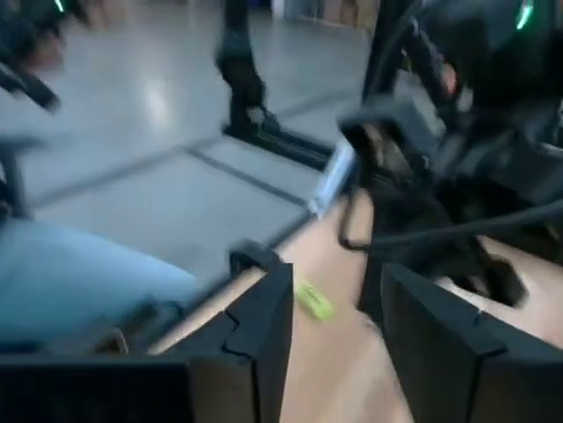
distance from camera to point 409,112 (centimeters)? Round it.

22

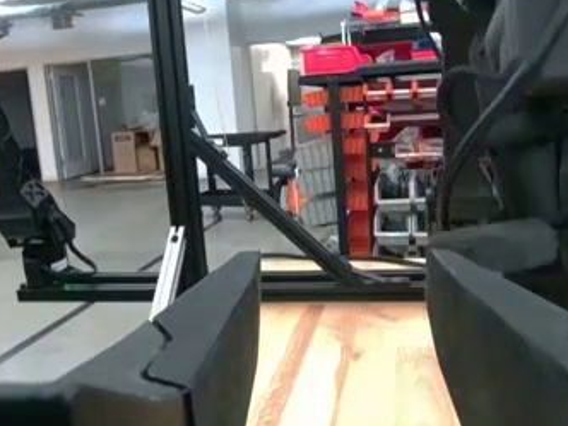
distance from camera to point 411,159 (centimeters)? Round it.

231

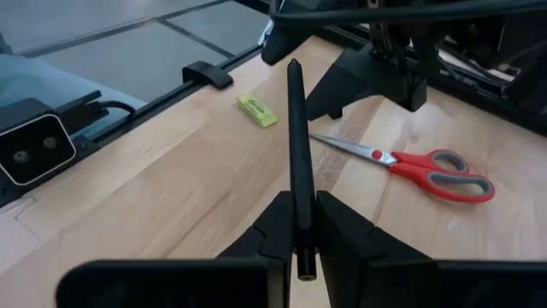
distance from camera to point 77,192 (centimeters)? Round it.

21

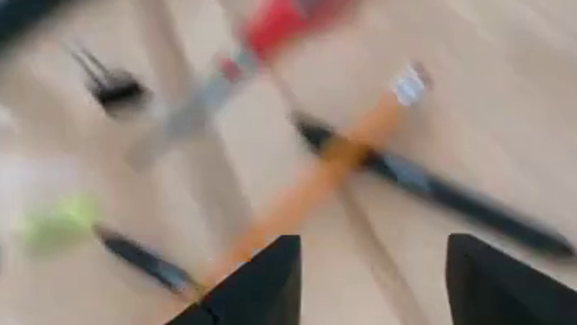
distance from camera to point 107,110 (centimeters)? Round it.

37

